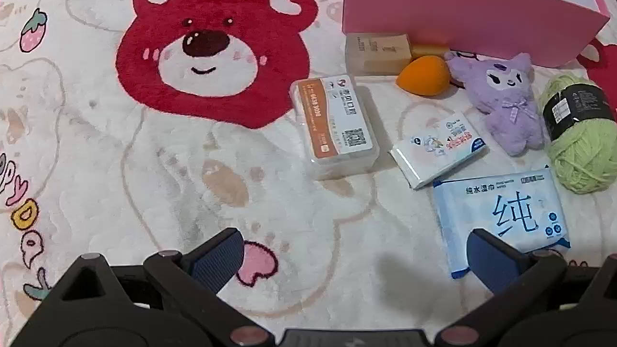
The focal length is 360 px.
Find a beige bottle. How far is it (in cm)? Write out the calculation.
Position in the image: (379, 51)
Opposite edges: (396, 34), (396, 75)
Size in pixels = 75 − 34 = 41 px
Real size ≈ 4.0 cm
Distance = focal length × real size / size in pixels = 360 × 4.0 / 41 = 35.1 cm
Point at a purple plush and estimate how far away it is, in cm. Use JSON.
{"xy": [507, 102], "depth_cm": 30.1}
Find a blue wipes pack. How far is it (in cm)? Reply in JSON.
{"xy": [502, 216], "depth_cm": 27.5}
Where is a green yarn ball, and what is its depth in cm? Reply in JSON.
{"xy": [581, 136], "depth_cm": 27.5}
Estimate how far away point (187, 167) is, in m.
0.267
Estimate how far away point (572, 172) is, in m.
0.285
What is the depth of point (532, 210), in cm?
27.8
